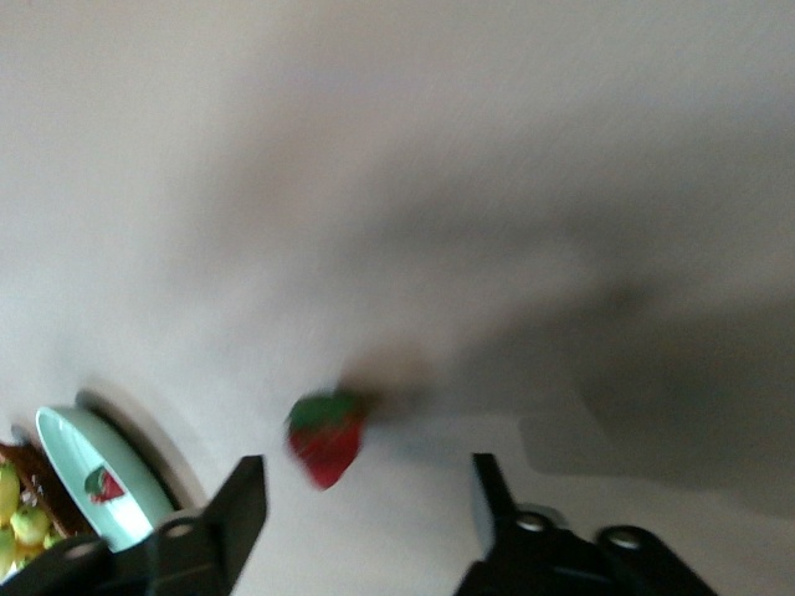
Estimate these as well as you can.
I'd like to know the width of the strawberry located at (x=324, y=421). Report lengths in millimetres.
It measures about 34 millimetres.
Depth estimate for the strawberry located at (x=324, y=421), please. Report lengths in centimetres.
19.0 centimetres or so.
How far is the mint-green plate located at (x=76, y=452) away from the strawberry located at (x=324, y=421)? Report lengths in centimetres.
It's about 34.5 centimetres.
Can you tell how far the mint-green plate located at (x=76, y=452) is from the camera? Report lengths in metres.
That's 0.412 metres.
